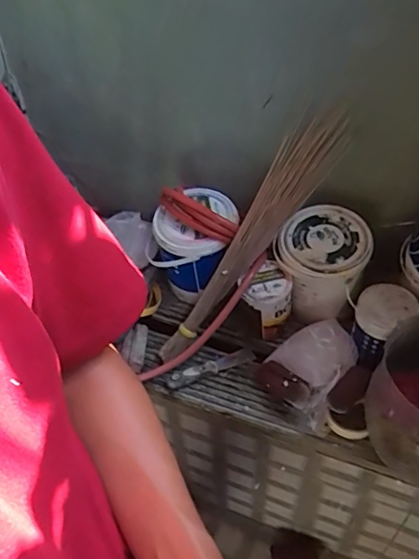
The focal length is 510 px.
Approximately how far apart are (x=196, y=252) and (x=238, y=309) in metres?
0.183

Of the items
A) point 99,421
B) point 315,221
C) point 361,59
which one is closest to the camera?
point 99,421

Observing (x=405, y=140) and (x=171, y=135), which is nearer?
(x=405, y=140)

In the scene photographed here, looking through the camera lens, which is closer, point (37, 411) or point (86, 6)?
point (37, 411)

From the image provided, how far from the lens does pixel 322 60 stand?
4.062 feet

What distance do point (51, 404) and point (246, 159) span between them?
2.832 ft

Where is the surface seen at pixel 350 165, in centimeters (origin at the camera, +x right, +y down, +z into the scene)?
(28.9, -23.4, 106.2)

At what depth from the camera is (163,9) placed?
3.225ft

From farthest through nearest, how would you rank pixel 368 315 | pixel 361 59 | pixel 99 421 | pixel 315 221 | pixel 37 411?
1. pixel 361 59
2. pixel 315 221
3. pixel 368 315
4. pixel 99 421
5. pixel 37 411

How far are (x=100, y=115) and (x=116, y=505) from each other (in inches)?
37.02

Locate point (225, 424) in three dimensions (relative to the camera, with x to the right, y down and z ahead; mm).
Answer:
(31, 286, 1003)

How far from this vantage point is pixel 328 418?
37.13 inches

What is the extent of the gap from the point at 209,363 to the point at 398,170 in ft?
1.740

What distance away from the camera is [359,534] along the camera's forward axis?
115.7cm

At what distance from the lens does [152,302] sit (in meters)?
1.133

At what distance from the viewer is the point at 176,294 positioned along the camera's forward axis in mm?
1173

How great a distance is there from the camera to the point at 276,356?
1.022 metres

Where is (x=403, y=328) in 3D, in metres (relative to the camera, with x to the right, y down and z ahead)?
(0.331, 0.084, 0.885)

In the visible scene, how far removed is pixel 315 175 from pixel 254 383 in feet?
1.387

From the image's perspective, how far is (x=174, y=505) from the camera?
1.113 feet

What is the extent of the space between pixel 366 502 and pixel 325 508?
129 mm

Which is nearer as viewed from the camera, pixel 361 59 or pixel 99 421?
pixel 99 421

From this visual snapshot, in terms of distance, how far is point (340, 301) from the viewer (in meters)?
1.026
